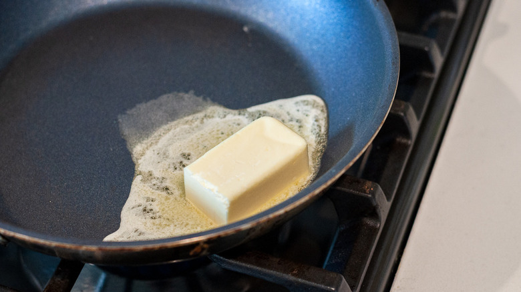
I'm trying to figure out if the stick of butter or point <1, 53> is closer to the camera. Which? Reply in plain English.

It looks like the stick of butter is nearer.

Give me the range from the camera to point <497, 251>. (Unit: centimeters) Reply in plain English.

37.6 cm, roughly.

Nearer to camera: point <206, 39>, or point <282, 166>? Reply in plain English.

That's point <282, 166>.

